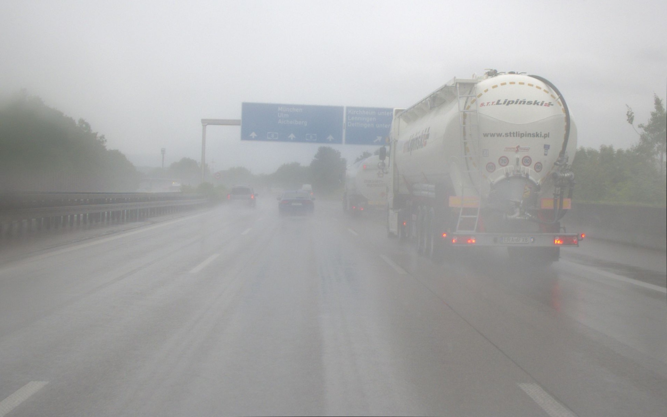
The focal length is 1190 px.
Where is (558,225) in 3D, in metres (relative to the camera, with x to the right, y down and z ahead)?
(4.07, 0.37, 21.34)

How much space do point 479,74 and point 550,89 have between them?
4.15ft

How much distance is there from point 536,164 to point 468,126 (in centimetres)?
140

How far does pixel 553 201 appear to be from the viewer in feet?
70.0

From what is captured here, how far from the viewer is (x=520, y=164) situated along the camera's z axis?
2093cm

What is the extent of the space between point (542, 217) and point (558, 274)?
3.47 ft

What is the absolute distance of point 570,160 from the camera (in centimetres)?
2114

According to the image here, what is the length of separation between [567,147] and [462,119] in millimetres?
1916

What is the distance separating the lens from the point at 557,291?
69.8 feet

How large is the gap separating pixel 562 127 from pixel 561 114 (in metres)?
0.22

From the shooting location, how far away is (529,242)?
20996 millimetres

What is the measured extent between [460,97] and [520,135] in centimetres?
125

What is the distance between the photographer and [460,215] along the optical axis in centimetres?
2137

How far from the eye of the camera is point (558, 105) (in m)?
21.0

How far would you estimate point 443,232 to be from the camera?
838 inches

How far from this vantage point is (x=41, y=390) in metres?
8.86

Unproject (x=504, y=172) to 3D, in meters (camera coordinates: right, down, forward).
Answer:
(3.06, -0.56, 21.03)

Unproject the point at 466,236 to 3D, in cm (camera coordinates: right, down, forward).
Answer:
(242, 57, 2128)
